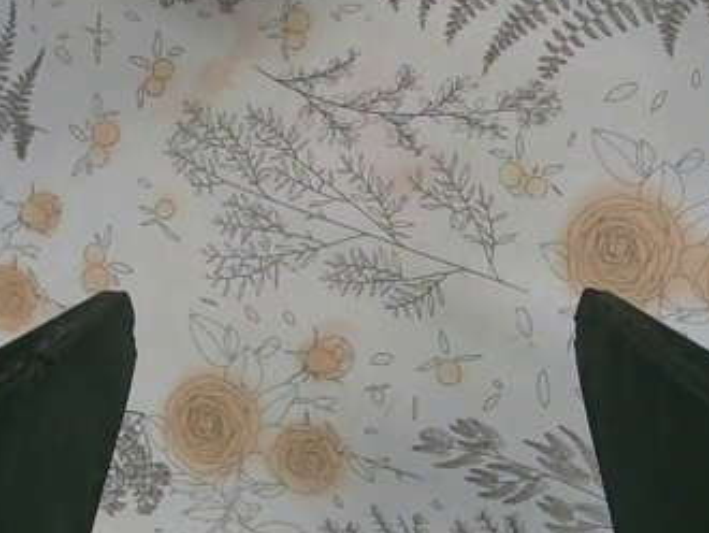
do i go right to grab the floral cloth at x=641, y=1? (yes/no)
yes
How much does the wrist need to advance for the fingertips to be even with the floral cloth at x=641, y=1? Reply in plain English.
Only counting the approach direction, the floral cloth at x=641, y=1 is forward of the fingertip plane by 0.174m.
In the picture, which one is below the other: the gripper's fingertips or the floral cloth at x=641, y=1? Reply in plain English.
The gripper's fingertips appear below the floral cloth at x=641, y=1 in the picture.
